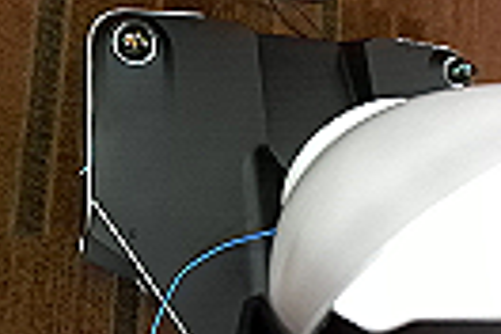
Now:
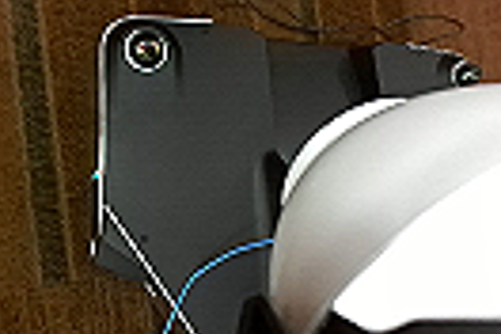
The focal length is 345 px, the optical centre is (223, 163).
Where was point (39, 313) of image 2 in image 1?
[5, 259]
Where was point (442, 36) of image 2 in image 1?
hidden
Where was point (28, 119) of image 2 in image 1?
[37, 68]
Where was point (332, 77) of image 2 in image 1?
[338, 82]
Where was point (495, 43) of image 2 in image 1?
out of view
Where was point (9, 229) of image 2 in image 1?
out of view
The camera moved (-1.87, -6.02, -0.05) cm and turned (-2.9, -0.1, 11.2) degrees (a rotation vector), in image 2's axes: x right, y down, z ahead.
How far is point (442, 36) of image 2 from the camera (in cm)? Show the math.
Same point in image 1: hidden, so can't triangulate
Depth ≈ 102.3 cm
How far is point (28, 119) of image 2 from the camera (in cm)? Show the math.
Same point in image 1: (37, 68)
Lens distortion: small
Corrected for the turn = (37, 68) rotated by (2.9, 0.1, -11.2) degrees = (19, 88)
Disparity in y = 88 - 119 = -31 px
Pixels from centre = 88 - 163 = -75 px
Depth = (focal length · move down - pixels from centre · move ahead) / disparity = (345 · (-6.02) - (-75) · (-0.05)) / (-31) = (-2076.9 - 3.75) / (-31) = -2080.65 / (-31) = 67.1 cm
